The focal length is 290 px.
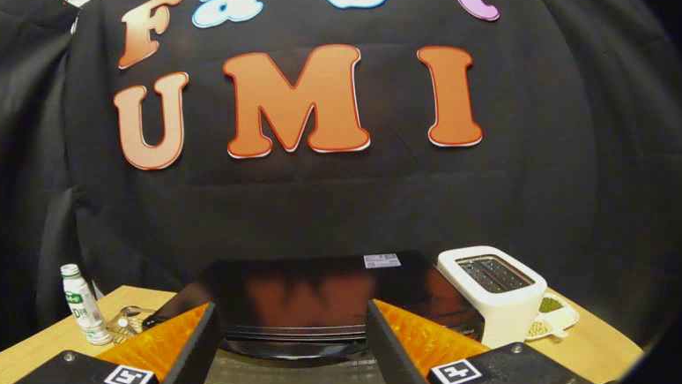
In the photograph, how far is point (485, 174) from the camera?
2.129 ft

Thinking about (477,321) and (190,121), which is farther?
(190,121)

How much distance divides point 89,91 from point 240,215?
2.360ft

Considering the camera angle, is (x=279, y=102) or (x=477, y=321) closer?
(x=477, y=321)

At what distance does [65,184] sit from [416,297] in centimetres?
103.0

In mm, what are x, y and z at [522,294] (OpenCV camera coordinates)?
(224, 136, 274)

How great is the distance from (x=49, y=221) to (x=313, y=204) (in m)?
0.857

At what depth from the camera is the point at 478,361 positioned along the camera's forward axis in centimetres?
7.3

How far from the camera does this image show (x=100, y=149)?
25.16 inches

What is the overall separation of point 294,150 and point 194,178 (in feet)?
0.878

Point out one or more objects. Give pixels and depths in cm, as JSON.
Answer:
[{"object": "toaster", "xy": [495, 288], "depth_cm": 31.1}, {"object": "oven", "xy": [319, 301], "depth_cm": 27.0}, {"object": "bottle", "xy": [83, 305], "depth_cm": 28.7}]

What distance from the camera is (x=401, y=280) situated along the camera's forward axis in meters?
0.307

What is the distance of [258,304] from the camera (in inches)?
10.30

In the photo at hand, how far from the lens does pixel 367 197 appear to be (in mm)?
648

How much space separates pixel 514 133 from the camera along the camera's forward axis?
64.1cm

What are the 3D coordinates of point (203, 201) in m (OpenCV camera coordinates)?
(-0.334, 0.028, 0.652)

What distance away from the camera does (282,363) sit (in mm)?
188
